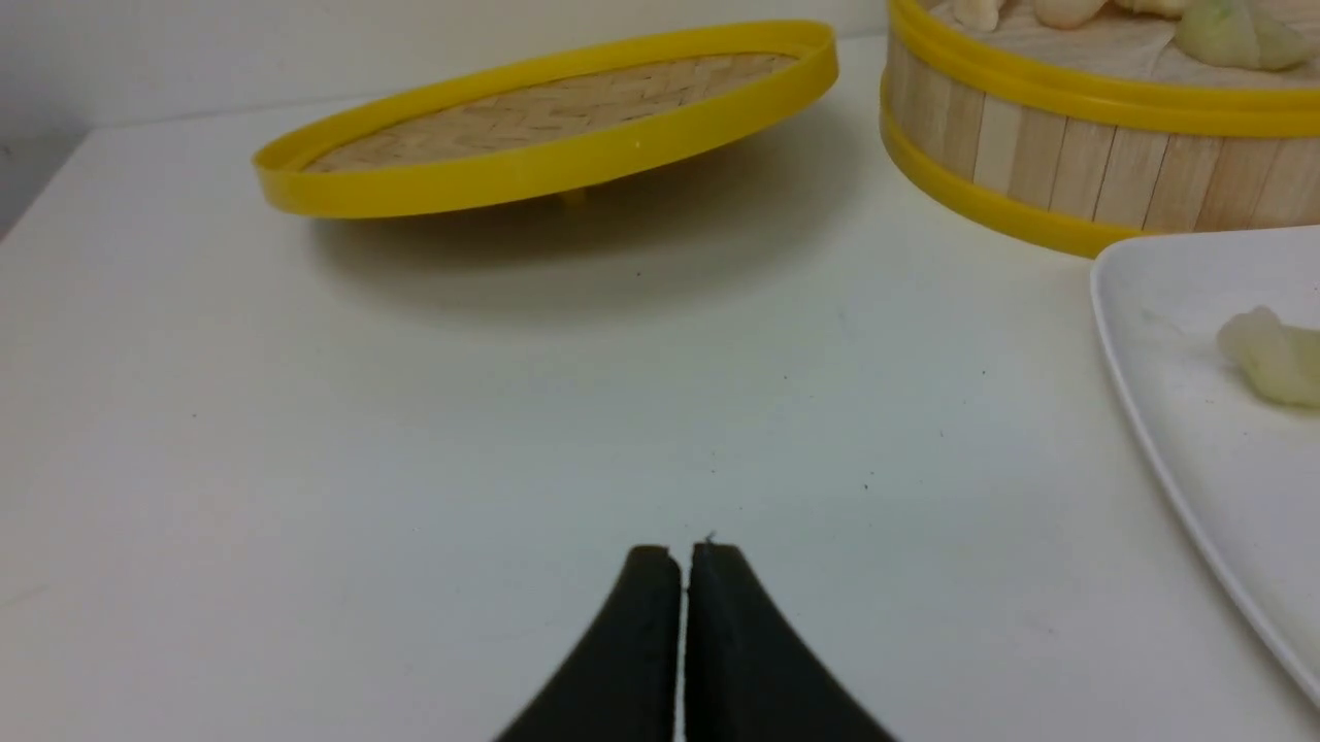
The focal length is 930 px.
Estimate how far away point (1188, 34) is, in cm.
42.9
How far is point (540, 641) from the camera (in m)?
0.260
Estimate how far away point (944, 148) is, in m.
0.395
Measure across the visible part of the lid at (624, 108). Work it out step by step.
Actual size: about 22.0 cm
Opposite edges: (264, 190), (835, 61)
Apparent size = sqrt((835 - 264)^2 + (190 - 61)^2) = 585 px
